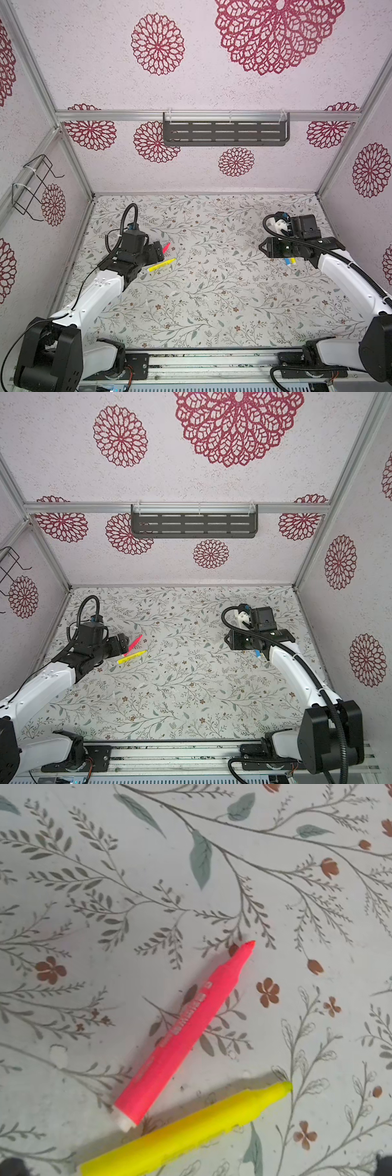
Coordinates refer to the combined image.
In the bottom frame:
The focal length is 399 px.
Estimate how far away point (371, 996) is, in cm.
27.1
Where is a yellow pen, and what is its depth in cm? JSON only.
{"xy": [182, 1141], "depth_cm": 19.7}
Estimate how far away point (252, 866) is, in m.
0.27
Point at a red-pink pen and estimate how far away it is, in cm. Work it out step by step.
Location: (185, 1036)
Edges: (119, 1123), (248, 942)
Apparent size = √((248 - 119)² + (1123 - 942)²) = 222 px
Real size ≈ 11.7 cm
Distance from the camera = focal length × real size / apparent size = 399 × 11.7 / 222 = 21.0 cm
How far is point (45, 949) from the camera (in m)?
0.22
